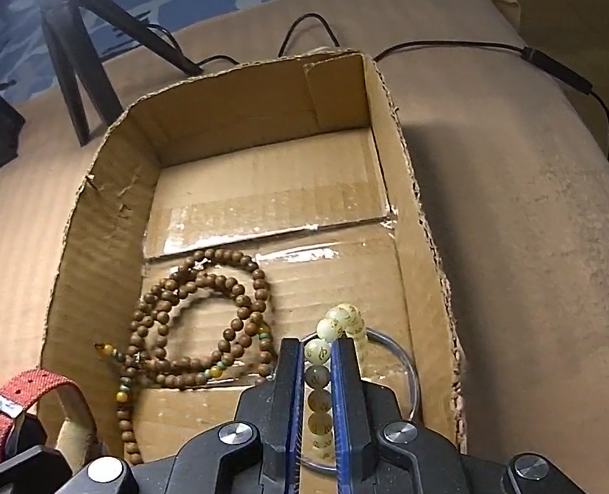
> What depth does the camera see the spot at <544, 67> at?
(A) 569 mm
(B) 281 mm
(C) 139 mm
B
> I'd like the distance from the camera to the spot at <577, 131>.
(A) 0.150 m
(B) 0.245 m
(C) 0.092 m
B
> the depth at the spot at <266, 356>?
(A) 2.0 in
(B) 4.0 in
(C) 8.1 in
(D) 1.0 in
C
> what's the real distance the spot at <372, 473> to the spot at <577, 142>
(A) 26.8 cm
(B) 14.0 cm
A
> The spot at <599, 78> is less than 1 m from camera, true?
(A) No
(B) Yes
B
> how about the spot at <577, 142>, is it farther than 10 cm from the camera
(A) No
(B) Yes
B
